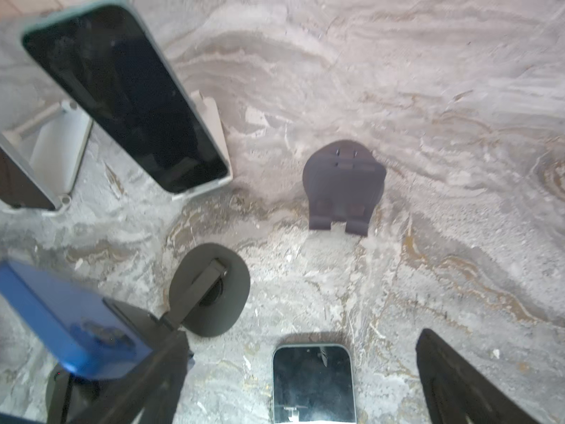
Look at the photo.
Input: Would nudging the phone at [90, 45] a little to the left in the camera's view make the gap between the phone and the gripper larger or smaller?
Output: Larger.
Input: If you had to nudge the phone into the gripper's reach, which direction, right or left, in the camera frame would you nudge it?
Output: Right.
